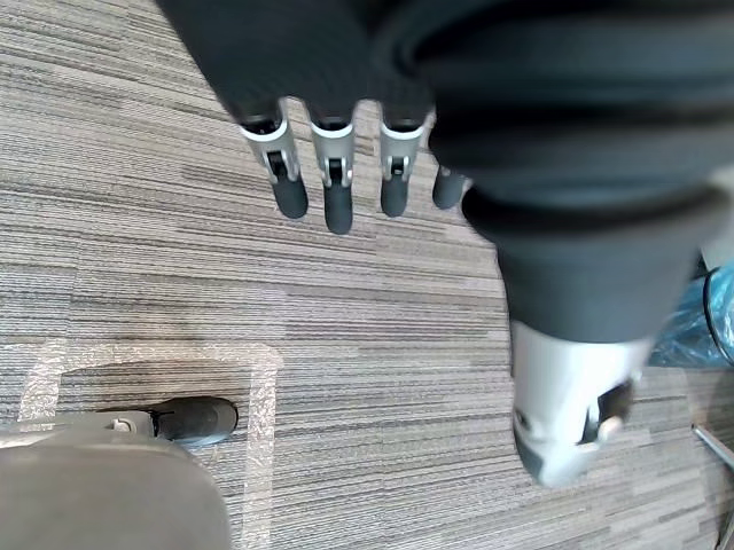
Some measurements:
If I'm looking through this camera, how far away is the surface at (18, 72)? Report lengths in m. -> Roughly 0.484 m from the viewpoint.
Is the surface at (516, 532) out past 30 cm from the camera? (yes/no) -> yes
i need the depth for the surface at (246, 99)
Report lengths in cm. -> Approximately 7.0 cm.
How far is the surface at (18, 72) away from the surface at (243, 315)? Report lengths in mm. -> 471 mm
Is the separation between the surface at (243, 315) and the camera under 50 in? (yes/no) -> yes
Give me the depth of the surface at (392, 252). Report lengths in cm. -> 67.7 cm.
